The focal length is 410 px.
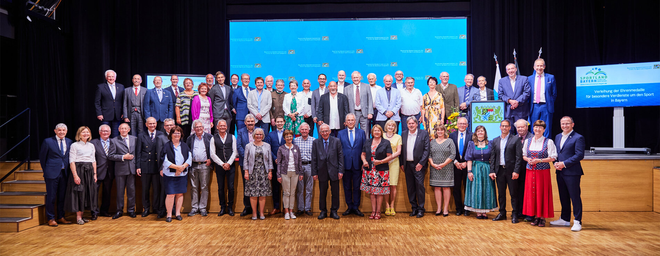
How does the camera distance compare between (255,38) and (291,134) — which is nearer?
(291,134)

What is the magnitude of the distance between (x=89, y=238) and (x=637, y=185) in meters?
7.20

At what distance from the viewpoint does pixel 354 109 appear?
6.57 metres

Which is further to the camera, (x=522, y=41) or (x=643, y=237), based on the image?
(x=522, y=41)

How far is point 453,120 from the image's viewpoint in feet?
21.3

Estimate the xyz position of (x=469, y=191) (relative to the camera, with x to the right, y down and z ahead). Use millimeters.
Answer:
(1870, 852, 5523)

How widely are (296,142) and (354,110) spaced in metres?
1.34

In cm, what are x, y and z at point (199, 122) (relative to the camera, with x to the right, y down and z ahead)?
(-181, -7, 568)

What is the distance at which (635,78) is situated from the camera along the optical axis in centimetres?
705

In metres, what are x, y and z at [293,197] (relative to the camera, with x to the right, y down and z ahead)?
(-0.49, 0.95, 5.58)

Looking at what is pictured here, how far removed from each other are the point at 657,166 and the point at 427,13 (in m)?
4.84

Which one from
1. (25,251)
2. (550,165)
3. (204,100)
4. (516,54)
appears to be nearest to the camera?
(25,251)

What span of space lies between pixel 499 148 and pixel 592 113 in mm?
4457

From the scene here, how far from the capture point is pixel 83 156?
5387mm

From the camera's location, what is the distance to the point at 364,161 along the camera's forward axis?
5461 mm

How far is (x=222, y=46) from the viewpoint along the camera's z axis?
8.59 meters

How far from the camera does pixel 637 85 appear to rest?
7043 mm

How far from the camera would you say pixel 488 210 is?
540 centimetres

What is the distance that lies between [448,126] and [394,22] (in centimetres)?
326

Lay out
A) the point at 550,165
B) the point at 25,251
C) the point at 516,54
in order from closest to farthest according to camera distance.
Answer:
1. the point at 25,251
2. the point at 550,165
3. the point at 516,54

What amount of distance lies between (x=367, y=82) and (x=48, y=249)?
6407mm

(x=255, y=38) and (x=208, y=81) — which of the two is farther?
(x=255, y=38)

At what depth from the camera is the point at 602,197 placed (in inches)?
231
